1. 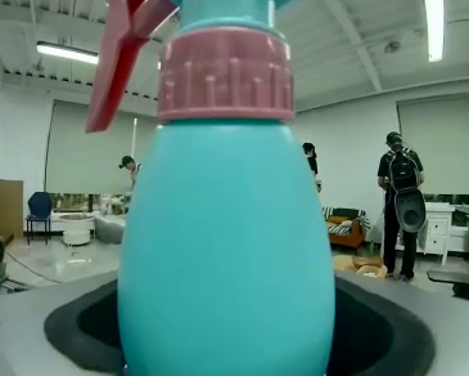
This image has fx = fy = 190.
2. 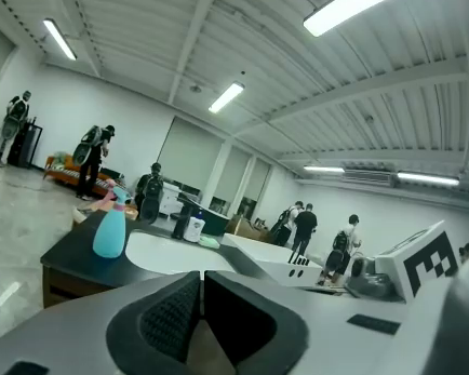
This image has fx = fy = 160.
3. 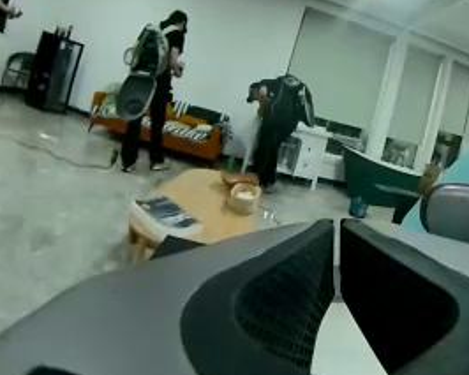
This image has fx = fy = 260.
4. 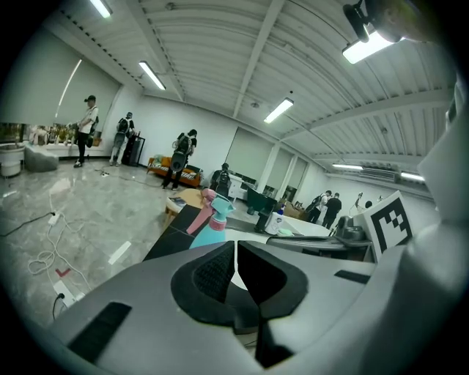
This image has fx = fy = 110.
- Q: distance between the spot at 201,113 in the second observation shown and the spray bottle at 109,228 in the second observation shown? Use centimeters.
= 414
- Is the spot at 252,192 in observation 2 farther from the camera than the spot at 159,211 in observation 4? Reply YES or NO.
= YES.
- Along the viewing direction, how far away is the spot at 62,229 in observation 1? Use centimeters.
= 267
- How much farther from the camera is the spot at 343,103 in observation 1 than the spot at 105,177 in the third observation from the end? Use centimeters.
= 44
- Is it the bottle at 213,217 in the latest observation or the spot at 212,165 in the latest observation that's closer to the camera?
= bottle at 213,217 in the latest observation
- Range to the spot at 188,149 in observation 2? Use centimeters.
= 418
